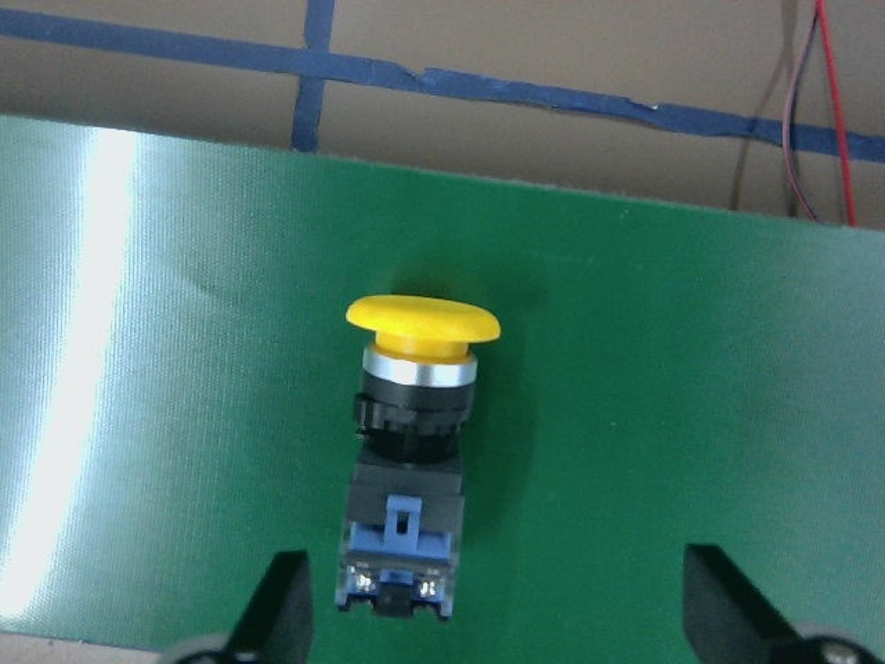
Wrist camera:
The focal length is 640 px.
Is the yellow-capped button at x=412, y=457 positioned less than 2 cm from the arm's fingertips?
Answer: no
